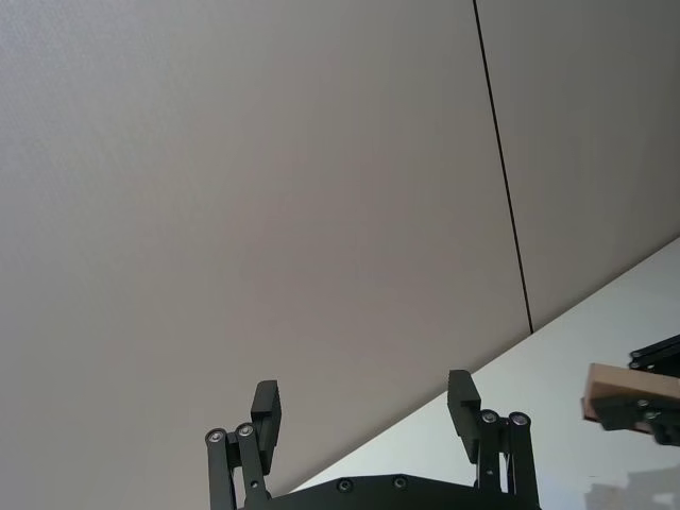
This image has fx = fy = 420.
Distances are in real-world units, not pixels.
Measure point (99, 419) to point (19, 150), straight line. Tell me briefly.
Roughly 21.9 centimeters.

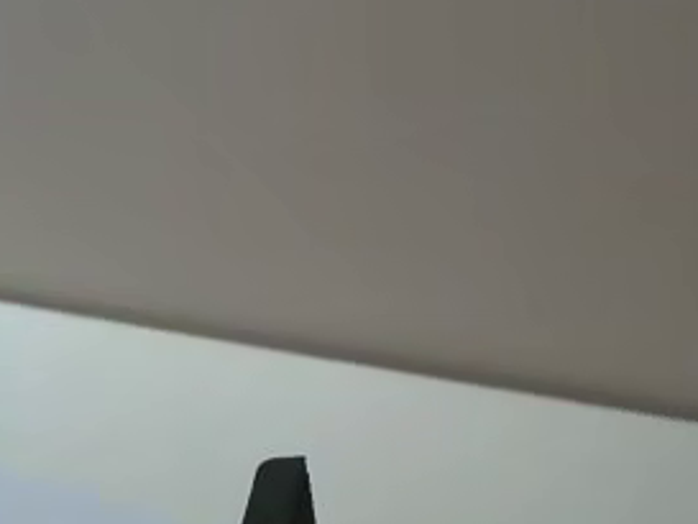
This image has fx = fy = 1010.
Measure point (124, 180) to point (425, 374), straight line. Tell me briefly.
Roughly 19.5 centimeters.

